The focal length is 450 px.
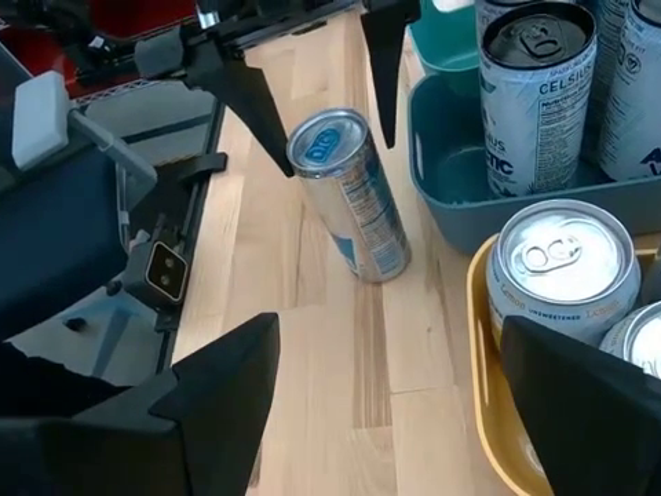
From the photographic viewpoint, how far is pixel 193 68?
0.800ft

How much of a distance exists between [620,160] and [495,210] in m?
0.081

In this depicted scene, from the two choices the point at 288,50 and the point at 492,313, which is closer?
the point at 492,313

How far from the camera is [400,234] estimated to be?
33.0 centimetres

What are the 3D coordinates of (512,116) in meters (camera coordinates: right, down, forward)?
(0.099, -0.071, 0.237)

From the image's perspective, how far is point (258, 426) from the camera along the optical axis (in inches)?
3.51

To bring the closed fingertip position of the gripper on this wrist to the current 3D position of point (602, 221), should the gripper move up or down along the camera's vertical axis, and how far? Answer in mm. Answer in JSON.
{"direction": "up", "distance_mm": 31}

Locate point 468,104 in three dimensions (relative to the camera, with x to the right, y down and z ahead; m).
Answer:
(0.117, -0.121, 0.371)

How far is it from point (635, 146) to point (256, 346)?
26.4 cm

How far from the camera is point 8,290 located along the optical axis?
104.1 cm

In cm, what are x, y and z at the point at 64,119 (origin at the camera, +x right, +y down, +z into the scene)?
(-50.5, -24.5, 86.4)

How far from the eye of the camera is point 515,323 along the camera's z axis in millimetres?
98

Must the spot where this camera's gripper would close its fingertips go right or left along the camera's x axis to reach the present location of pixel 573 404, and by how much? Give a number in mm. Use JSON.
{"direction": "right", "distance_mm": 27}

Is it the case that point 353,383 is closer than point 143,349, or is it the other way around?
point 353,383

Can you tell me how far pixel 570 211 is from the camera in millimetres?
202

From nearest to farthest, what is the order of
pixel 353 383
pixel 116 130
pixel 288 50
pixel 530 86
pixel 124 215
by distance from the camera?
pixel 530 86 < pixel 353 383 < pixel 288 50 < pixel 124 215 < pixel 116 130

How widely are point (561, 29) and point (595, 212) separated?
0.321 feet

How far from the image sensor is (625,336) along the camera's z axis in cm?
16.5

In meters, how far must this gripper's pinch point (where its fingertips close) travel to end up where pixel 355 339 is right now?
0.235

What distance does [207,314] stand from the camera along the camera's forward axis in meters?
0.398

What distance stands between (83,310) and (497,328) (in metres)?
1.631

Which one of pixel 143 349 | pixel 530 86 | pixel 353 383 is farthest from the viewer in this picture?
pixel 143 349

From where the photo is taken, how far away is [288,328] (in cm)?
36.2

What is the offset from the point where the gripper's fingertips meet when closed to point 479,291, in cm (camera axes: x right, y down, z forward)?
(7.0, 0.6, 14.3)

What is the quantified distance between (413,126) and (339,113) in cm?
8.4

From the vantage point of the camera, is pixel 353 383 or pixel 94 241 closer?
pixel 353 383

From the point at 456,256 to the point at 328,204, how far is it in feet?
0.416
